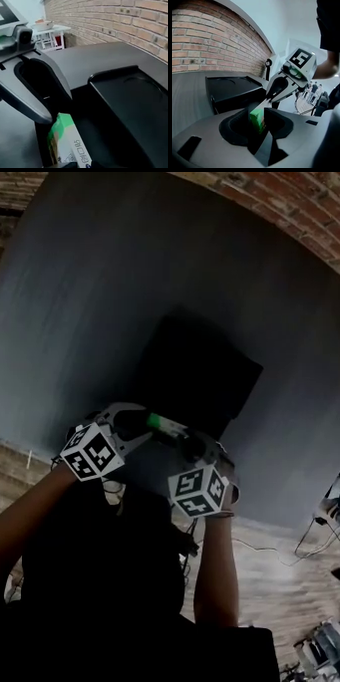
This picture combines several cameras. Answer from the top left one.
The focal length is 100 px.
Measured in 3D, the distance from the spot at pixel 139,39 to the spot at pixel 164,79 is 0.365 m.
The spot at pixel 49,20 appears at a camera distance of 2.873 m.
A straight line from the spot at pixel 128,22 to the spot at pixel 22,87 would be 0.765 m long.
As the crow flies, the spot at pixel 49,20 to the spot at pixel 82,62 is 3.187 m.
